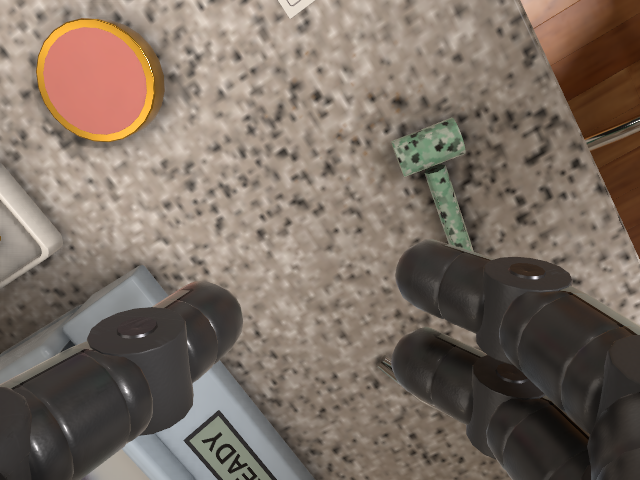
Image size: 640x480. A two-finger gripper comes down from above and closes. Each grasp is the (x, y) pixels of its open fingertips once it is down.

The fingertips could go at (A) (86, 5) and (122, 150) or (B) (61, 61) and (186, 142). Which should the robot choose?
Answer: A

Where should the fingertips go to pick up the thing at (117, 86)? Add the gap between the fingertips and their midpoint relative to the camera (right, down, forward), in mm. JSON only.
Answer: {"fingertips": [[83, 3], [126, 151]], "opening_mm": 90, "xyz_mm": [-134, -100, 333]}

